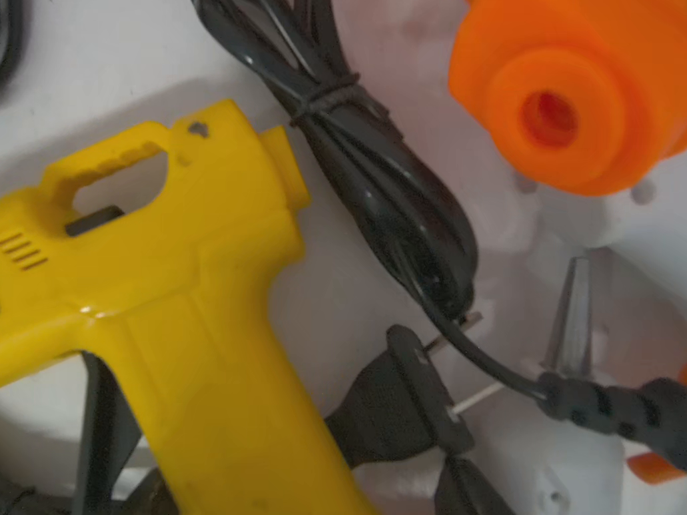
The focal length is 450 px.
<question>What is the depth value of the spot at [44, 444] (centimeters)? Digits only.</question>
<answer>10.6</answer>
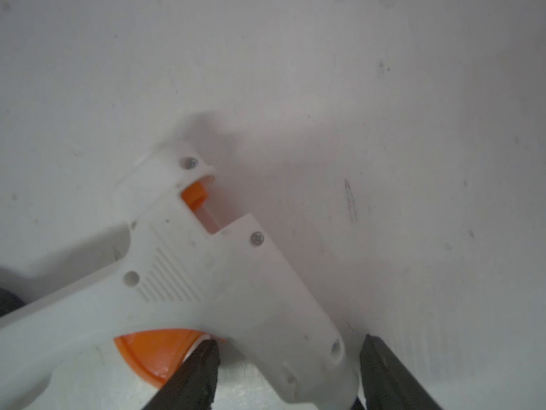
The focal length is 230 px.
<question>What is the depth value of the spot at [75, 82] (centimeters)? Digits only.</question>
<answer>8.8</answer>
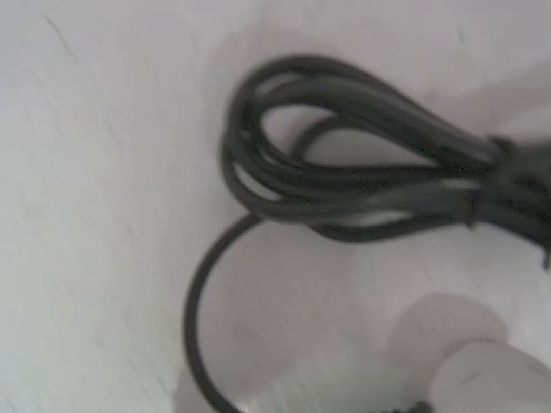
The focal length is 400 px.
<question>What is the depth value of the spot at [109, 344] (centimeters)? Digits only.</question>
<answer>8.8</answer>
